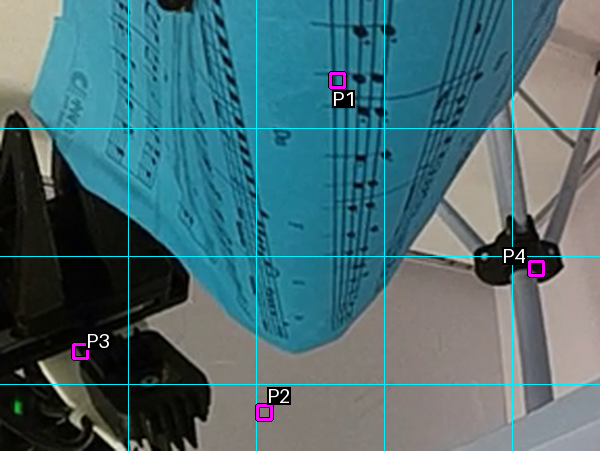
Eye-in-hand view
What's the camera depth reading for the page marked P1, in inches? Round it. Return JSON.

{"value_in": 4}

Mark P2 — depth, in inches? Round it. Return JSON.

{"value_in": 33}

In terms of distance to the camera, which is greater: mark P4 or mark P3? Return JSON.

{"value": "mark P4"}

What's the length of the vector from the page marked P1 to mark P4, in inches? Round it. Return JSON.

{"value_in": 16}

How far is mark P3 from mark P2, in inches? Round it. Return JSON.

{"value_in": 22}

